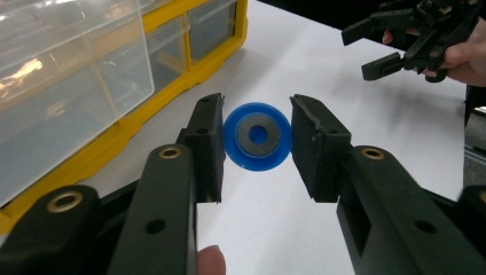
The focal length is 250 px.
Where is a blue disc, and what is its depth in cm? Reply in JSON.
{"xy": [257, 158], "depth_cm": 10.0}
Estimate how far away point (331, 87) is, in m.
0.391
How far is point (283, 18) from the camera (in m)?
0.519
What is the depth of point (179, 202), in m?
0.060
